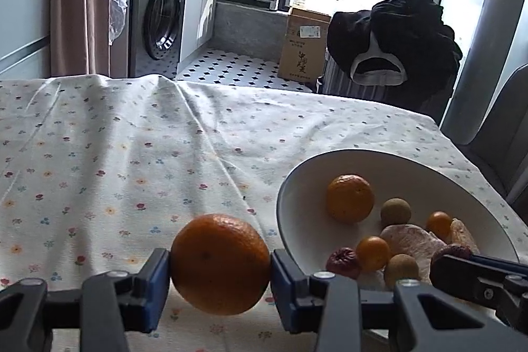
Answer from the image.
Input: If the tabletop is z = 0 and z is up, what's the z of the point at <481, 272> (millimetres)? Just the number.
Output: 96
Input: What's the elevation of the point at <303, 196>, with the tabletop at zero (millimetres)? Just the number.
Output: 27
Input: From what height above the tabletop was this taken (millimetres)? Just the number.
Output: 206
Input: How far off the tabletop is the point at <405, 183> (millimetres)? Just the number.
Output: 27
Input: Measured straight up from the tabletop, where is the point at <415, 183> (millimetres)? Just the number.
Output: 29
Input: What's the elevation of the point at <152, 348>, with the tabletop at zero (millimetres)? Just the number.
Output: 0
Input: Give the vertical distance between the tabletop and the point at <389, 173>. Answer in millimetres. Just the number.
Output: 30
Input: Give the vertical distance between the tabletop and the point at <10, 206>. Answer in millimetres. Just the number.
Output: 0
